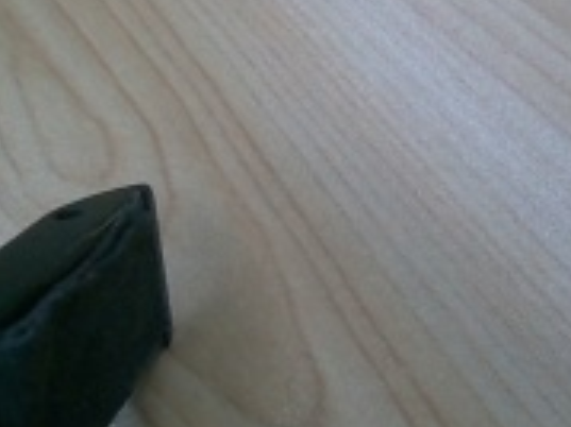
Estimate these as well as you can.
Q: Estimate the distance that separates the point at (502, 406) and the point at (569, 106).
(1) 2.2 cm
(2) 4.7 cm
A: (2)
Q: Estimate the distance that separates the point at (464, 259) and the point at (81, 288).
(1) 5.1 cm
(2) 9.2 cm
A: (1)
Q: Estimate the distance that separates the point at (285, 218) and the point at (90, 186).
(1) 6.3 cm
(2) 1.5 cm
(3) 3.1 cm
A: (3)
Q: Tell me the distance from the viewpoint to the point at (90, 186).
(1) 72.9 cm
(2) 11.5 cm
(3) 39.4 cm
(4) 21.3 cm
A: (2)
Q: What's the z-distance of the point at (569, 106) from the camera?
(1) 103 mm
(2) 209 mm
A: (1)
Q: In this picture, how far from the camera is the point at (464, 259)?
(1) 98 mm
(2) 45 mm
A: (1)
